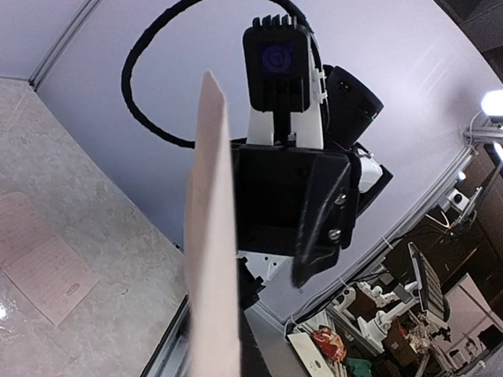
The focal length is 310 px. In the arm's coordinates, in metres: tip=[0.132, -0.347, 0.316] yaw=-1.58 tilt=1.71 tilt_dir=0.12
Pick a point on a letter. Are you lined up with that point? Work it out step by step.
Letter: at (26, 254)
Where the gripper would land, going straight down: below the picture
Offset right in the picture ≈ -0.109 m
Offset up in the picture ≈ 0.258 m
Picture right, in the arm's axes = (cos(yaw), sin(yaw)) = (cos(-1.58), sin(-1.58)) = (-0.009, -1.000)
Picture up, in the arm's axes = (-sin(yaw), cos(yaw)) = (1.000, -0.009)
Move = offset right × picture right + offset up × picture up = -0.109 × (-0.009, -1.000) + 0.258 × (1.000, -0.009) = (0.259, 0.107) m
Target = tip + move = (0.132, -0.347) + (0.259, 0.107) = (0.391, -0.240) m
Length of the move = √(0.259² + 0.107²) = 0.280 m
Lined up (within 0.02 m)? 0.280 ≥ 0.02, so no
